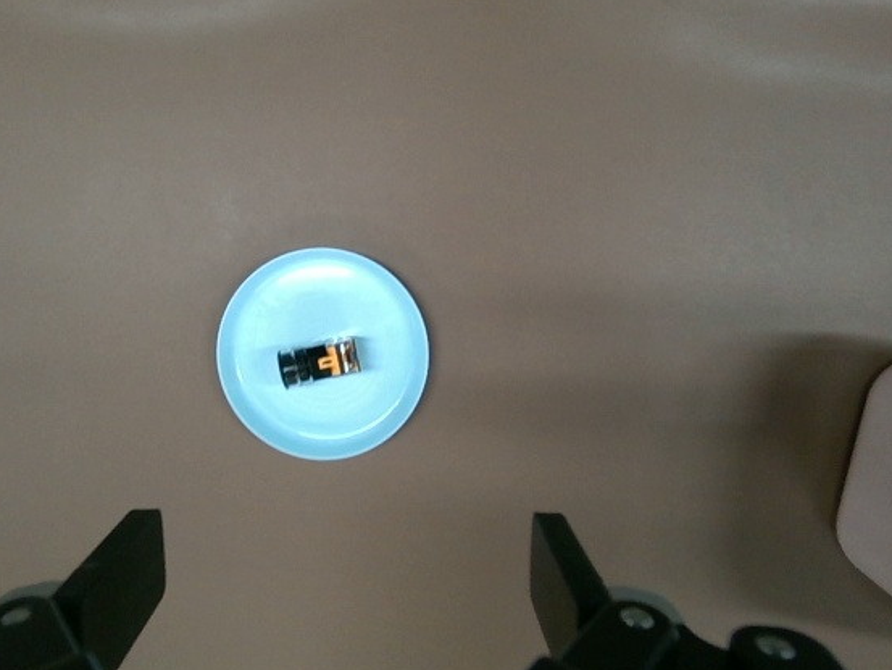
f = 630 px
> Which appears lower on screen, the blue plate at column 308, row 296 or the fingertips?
The fingertips.
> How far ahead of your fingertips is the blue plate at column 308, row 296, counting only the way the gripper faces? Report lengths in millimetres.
392 millimetres.
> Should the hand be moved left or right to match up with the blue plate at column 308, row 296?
Left.
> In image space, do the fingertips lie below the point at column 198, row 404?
Yes.
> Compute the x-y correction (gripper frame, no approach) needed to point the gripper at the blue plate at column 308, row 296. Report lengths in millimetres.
Left: 59 millimetres, up: 40 millimetres.
